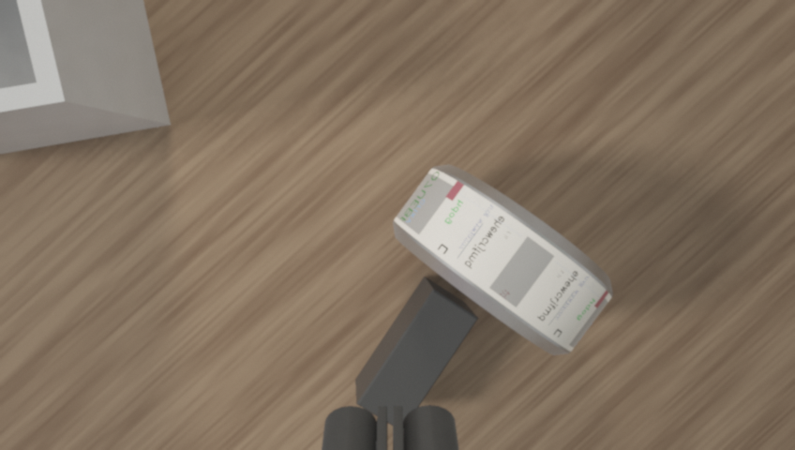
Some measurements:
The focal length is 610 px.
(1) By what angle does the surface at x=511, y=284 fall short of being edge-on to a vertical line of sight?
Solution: 85°.
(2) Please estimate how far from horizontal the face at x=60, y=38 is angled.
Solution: 90°.
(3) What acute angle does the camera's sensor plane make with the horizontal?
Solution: 8°.
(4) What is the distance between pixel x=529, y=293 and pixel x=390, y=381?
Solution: 0.08 metres.
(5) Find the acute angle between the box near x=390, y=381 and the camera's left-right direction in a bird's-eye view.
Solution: 56°.
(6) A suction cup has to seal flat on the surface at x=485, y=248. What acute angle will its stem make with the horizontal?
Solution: 65°.
